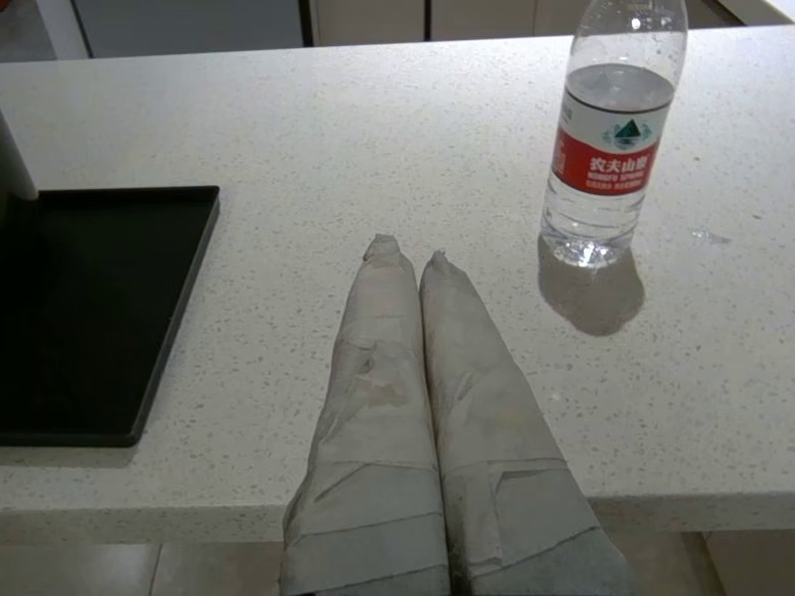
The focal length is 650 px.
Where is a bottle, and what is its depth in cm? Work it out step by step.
Pixel: (628, 41)
Endpoints: (563, 99), (664, 121)
Apparent size = √((664 − 563)² + (121 − 99)²) = 103 px
Physical size ≈ 5.8 cm
Depth = focal length × physical size ÷ apparent size = 650 × 5.8 ÷ 103 = 36.6 cm
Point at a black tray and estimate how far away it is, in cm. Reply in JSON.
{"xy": [33, 365], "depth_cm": 39.8}
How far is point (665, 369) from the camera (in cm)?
37.2
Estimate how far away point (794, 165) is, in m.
0.501
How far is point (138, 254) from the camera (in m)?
0.468
